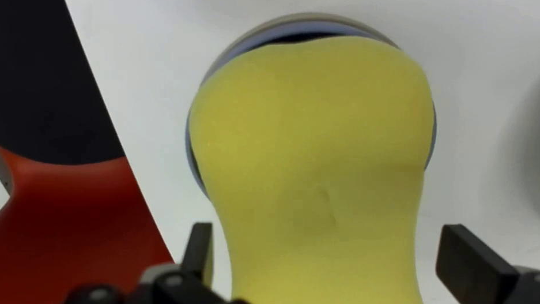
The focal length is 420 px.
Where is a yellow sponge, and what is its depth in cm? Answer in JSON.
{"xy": [312, 123], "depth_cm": 20.4}
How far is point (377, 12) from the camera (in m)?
0.300
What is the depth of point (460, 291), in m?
0.145
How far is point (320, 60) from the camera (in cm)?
19.1
